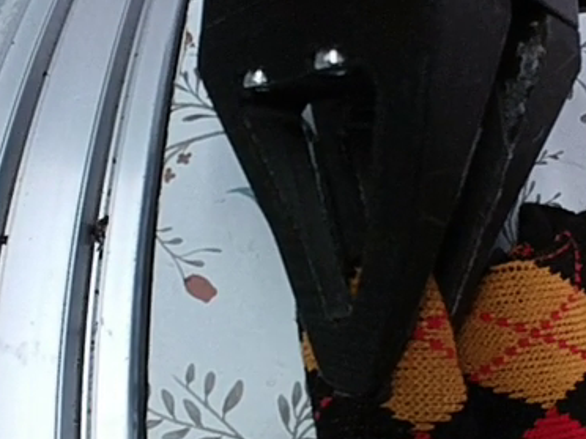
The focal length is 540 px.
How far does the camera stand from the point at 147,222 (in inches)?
5.49

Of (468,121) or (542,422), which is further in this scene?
(542,422)

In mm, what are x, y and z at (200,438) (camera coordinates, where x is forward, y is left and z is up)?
(115, 22, -50)

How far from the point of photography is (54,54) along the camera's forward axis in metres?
0.17

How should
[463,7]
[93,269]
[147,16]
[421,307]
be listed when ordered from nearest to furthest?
[463,7] < [421,307] < [93,269] < [147,16]

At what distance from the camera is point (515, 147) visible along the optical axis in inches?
3.60

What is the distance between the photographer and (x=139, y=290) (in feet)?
0.43

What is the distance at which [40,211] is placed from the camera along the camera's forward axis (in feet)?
0.46

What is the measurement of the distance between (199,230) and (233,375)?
39 mm

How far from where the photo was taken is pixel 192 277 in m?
0.13

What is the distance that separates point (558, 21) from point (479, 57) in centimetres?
2.9

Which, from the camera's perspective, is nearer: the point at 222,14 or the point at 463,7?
the point at 463,7

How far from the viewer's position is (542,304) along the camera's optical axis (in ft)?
0.35

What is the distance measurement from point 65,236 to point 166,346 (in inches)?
1.64

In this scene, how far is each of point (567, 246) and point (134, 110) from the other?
126 mm

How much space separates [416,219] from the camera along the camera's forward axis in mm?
81

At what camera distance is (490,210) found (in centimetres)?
9.5

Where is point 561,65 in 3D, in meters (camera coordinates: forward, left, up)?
(0.092, -0.051, 0.030)

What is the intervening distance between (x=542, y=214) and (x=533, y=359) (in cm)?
4.7

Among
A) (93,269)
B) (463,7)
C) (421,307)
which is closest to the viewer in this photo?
(463,7)

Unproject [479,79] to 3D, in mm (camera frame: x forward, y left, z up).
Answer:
(75, -28, 21)

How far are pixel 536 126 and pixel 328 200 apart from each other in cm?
4.4

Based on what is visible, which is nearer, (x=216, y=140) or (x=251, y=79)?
(x=251, y=79)
